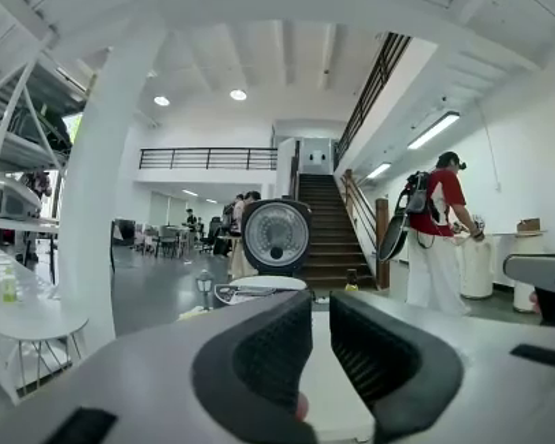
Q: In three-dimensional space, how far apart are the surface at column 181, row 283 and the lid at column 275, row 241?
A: 2.95 m
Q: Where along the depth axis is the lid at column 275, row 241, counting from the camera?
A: 0.78 m
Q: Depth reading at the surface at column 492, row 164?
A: 1.64 m
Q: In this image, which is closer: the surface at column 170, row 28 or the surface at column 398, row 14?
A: the surface at column 398, row 14
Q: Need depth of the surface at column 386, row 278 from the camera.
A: 2.61 m
